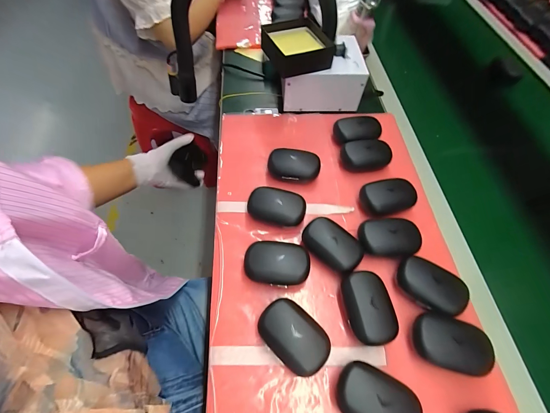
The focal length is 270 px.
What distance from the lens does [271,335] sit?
1.002 feet

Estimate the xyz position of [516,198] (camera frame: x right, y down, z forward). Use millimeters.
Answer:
(1040, -35, 1158)

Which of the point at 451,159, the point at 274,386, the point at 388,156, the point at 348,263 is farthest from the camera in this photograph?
the point at 451,159

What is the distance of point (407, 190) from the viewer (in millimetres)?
418

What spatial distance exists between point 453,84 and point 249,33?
0.873 m

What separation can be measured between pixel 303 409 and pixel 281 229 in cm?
21.9

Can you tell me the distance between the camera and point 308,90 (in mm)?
519

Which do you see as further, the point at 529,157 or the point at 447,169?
the point at 447,169

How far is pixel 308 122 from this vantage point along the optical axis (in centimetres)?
53.7

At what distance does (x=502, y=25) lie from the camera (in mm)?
840

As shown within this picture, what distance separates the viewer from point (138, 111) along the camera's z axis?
1.056m

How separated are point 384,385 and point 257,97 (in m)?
0.541

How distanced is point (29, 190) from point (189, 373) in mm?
304

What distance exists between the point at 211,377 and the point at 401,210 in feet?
1.139

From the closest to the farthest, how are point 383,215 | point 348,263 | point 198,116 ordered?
1. point 348,263
2. point 383,215
3. point 198,116

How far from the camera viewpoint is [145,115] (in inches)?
42.13

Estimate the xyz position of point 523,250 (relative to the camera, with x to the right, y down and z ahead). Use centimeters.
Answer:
(113.1, 19.8, 122.1)

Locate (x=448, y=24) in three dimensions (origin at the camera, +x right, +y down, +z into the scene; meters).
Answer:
(0.689, -0.720, 1.064)

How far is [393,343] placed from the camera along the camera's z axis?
331mm

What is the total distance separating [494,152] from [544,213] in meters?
0.330

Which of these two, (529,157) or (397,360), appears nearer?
(397,360)

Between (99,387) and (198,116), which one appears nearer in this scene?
(99,387)

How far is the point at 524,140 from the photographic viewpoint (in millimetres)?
1002
